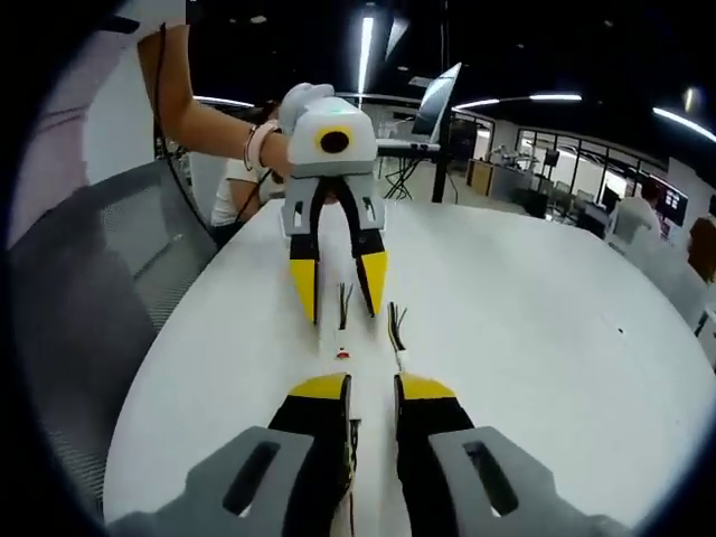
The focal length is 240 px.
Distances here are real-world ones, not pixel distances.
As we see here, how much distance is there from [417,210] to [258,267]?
0.377 metres

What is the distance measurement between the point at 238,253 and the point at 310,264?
202 millimetres

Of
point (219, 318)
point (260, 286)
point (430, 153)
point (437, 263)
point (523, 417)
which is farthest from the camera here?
point (430, 153)

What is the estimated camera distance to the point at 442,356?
0.605 ft

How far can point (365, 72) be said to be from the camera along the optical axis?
383.0 cm

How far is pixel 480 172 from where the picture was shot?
4.136m

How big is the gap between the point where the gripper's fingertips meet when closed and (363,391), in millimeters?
43

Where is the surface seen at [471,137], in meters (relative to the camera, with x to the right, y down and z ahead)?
(2.505, -3.199, 4.507)

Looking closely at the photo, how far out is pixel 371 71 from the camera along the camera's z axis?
150.30 inches

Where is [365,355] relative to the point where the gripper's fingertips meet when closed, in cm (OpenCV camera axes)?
(-1.1, 1.2, 5.6)

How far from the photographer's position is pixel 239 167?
2.074 feet

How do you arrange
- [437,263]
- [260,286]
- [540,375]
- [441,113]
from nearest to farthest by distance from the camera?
[540,375]
[260,286]
[437,263]
[441,113]

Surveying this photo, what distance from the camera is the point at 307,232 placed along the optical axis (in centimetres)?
18.5

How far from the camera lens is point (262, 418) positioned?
0.126 meters

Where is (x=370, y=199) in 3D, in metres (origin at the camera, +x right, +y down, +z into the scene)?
(0.005, -0.065, 0.203)

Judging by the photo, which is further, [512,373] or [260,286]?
[260,286]

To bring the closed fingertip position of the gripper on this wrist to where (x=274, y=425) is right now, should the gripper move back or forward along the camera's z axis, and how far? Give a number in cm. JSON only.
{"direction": "back", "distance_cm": 6.0}

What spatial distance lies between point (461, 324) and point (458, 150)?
5.735 meters

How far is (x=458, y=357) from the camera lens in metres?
0.183

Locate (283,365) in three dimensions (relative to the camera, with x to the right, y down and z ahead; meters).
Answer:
(-0.064, 0.073, 0.168)

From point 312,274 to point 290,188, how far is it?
0.277ft

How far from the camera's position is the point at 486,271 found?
1.018ft

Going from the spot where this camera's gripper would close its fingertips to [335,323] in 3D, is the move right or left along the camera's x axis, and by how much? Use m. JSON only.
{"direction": "left", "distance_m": 0.039}

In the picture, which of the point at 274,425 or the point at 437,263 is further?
the point at 437,263

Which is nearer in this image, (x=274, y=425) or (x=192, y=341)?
(x=274, y=425)

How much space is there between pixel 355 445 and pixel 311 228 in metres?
0.165

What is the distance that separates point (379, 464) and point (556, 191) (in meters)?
5.445
